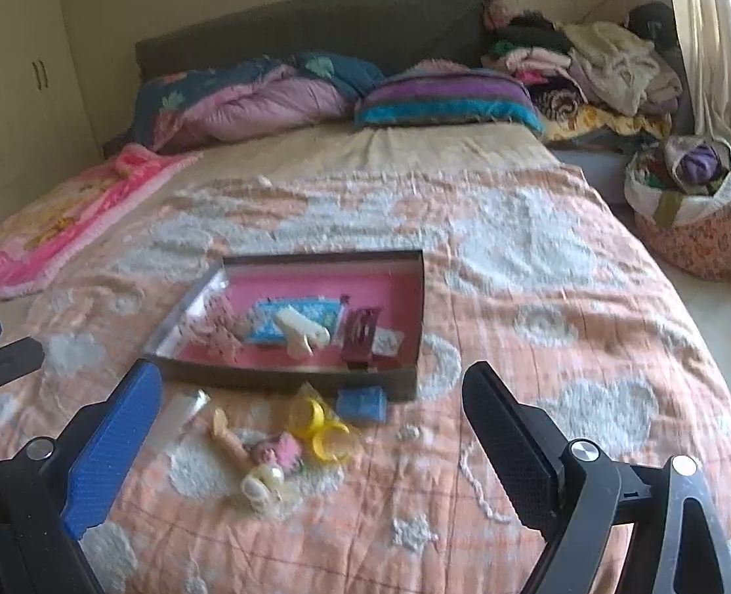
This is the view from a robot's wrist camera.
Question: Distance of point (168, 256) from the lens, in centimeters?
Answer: 66.9 cm

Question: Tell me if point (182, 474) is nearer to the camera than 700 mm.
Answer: yep

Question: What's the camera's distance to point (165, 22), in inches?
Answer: 75.6 in

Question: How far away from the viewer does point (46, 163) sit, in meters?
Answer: 1.991 m

